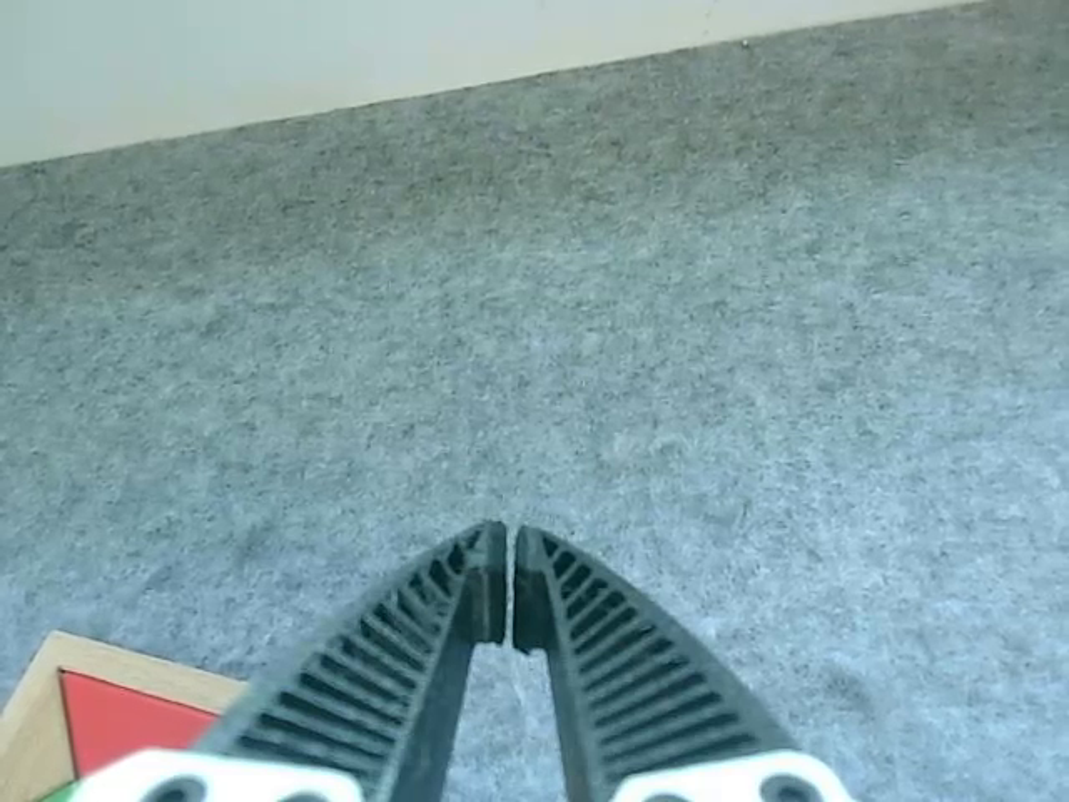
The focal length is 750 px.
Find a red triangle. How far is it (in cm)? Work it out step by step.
Location: (112, 719)
Edges: (67, 725), (186, 706)
Size in pixels = sqrt((186 - 67)**2 + (725 - 706)**2) = 121 px
Real size ~ 3.4 cm
Depth = focal length * real size / size in pixels = 750 * 3.4 / 121 = 21.1 cm
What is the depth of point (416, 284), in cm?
29.8
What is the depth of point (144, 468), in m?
0.265
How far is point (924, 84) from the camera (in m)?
0.321
